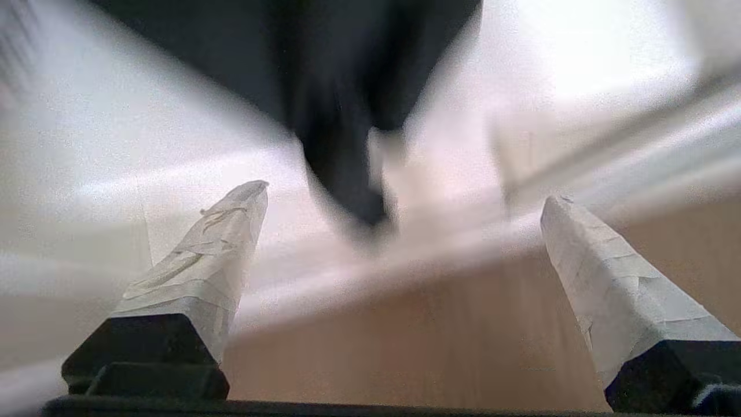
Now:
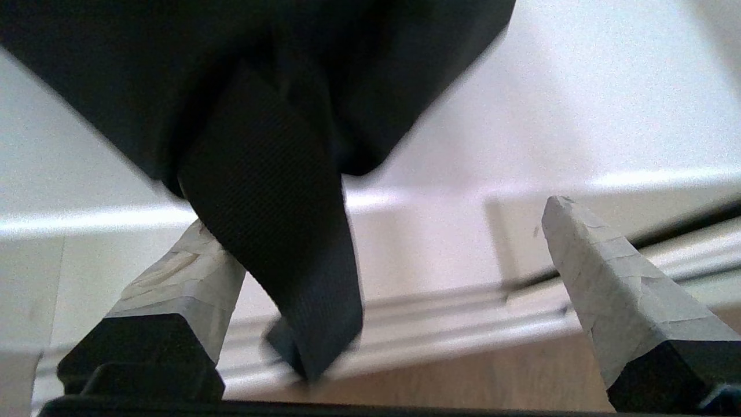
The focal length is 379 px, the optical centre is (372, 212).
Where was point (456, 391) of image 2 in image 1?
[468, 276]
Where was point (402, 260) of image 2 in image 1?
[414, 173]
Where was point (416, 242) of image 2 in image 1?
[425, 156]
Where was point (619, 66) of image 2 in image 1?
out of view
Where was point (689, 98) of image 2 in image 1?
[648, 7]
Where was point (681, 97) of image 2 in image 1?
[641, 7]
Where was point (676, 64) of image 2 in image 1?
out of view
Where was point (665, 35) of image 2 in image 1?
out of view
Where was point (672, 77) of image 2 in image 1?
out of view
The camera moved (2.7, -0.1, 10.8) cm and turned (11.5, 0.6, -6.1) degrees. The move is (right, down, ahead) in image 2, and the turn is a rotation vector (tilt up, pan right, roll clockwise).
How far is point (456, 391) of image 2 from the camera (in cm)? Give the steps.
Match in image 1: (468, 276)
Lens distortion: small
Corrected for the turn = (468, 276) rotated by (-11.5, -0.6, 6.1) degrees = (457, 368)
Parallax in y = 368 - 391 = -23 px
Pixels from centre = 368 - 212 = 156 px
Depth = (focal length * move down - pixels from centre * move ahead) / parallax = (379 * (-0.1) - 156 * 10.8) / (-23) = (-37.9 - 1684.8) / (-23) = -1722.7 / (-23) = 74.9 cm
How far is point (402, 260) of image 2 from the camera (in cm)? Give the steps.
Match in image 1: (414, 173)
Lens distortion: small
Corrected for the turn = (414, 173) rotated by (-11.5, -0.6, 6.1) degrees = (410, 254)
Parallax in x = 410 - 402 = 8 px, too small to triangulate
Depth ~ 75.0 cm
